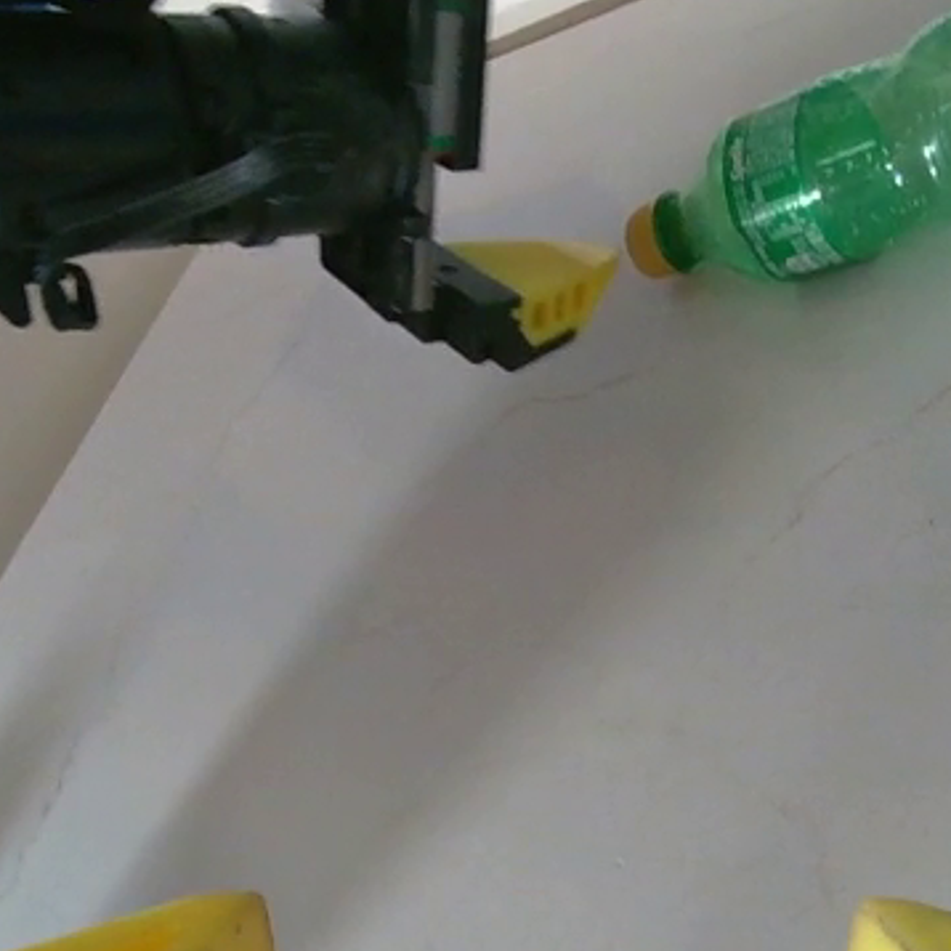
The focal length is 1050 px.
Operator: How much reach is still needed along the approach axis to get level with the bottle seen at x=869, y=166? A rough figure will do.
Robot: Around 28 centimetres to go.
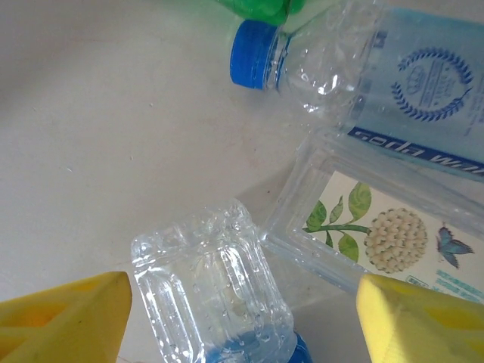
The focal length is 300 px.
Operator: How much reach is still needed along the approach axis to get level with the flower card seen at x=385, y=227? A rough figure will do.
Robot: Around 2 centimetres to go.
